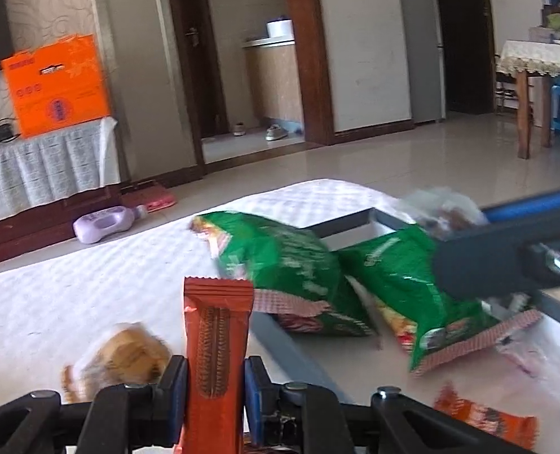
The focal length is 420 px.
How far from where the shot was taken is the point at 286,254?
0.26 metres

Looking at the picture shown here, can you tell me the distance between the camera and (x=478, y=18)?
3753mm

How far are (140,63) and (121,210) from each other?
2.836ft

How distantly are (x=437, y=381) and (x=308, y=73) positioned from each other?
2.80 meters

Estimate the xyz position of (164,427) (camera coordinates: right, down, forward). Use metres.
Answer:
(-0.030, 0.054, 0.101)

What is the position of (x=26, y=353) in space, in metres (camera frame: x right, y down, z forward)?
(-0.215, 0.106, 0.301)

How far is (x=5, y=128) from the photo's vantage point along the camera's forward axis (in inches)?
69.68

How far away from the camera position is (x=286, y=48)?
10.334 ft

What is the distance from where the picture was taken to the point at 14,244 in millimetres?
1620

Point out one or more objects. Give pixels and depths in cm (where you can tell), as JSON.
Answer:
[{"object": "tan pastry packet", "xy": [127, 354], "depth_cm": 24.4}, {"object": "clear sachet", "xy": [525, 354]}, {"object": "small orange packet", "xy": [485, 416], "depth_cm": 18.7}, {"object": "long orange wafer bar", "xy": [216, 343], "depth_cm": 16.2}]

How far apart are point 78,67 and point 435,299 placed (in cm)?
174.3

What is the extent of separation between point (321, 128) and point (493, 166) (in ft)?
3.94

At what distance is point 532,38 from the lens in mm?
3161

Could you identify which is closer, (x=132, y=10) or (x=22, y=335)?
(x=22, y=335)

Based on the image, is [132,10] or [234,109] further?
[234,109]

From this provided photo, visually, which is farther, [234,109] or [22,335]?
[234,109]

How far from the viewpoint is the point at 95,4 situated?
1.83 meters

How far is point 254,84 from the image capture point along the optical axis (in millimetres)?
3706
